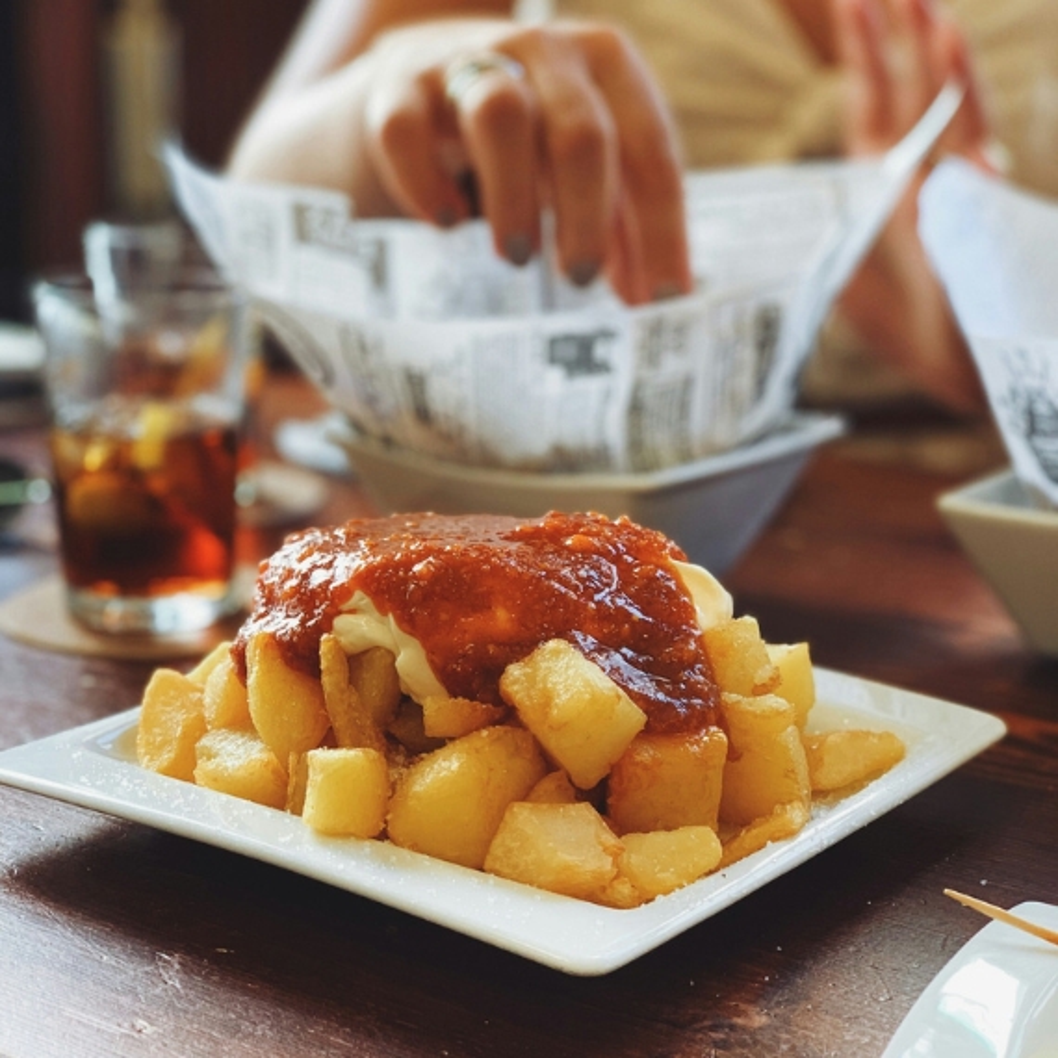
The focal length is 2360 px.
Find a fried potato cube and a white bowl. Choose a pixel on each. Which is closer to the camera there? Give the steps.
Fried potato cube: pixel (464, 793), depth ≈ 51.2 cm
White bowl: pixel (652, 500), depth ≈ 69.6 cm
Compare the depths: 51.2 < 69.6
Closer: fried potato cube
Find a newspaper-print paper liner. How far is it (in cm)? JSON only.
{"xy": [557, 336], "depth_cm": 69.1}
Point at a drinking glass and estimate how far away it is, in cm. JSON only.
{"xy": [145, 444], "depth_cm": 71.2}
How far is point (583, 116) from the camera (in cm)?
75.4
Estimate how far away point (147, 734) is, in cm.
55.5
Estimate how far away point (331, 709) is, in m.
0.53
